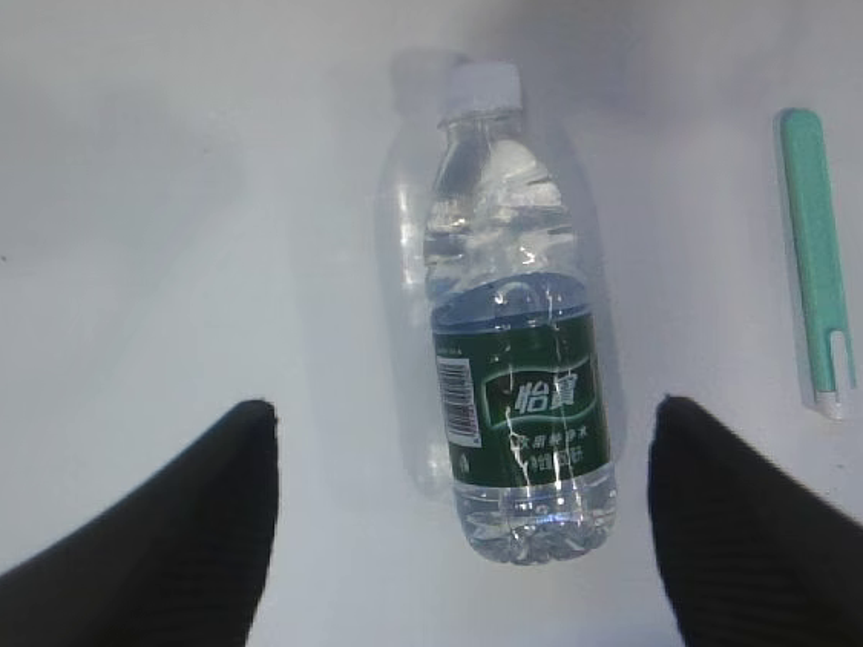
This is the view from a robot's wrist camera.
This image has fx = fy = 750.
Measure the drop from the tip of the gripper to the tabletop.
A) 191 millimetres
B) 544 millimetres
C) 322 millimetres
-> A
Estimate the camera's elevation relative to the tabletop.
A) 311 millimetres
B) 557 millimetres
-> A
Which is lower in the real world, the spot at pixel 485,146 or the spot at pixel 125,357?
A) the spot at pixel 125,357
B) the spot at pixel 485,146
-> A
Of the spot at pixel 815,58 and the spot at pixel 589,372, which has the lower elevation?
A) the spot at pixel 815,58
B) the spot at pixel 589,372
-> A
